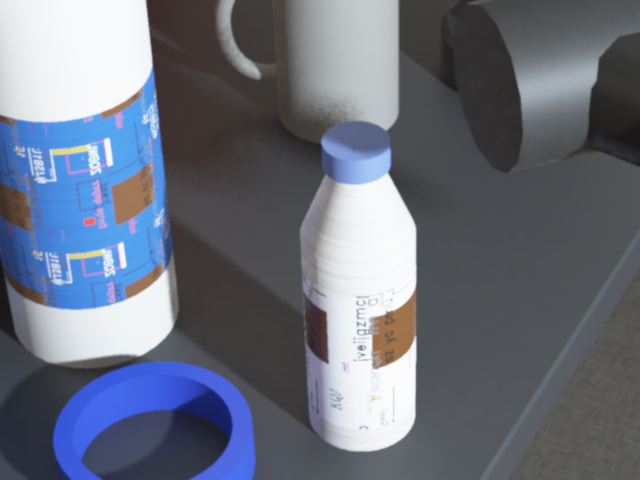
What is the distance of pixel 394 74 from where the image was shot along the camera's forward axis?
1041mm

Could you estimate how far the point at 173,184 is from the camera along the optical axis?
1021mm

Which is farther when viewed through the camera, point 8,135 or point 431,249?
point 431,249

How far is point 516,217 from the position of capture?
3.236ft

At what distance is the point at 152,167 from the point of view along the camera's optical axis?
85.4 centimetres

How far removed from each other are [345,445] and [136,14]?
23.0cm

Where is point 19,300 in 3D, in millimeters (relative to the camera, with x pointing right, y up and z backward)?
(-153, -31, -891)

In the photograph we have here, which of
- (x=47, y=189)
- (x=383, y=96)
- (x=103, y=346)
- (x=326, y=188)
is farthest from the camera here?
(x=383, y=96)

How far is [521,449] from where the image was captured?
0.876 metres

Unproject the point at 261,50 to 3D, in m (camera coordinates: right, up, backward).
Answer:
(-0.038, 0.122, -1.130)

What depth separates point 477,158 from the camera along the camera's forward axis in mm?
1031

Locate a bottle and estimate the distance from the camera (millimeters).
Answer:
(359, 295), 786 millimeters

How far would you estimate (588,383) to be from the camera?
7.105 ft

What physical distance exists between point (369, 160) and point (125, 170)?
141 mm

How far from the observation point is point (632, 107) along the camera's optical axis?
65.1 centimetres

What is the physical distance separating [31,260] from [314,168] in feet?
0.733

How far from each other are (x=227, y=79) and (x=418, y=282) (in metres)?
0.231
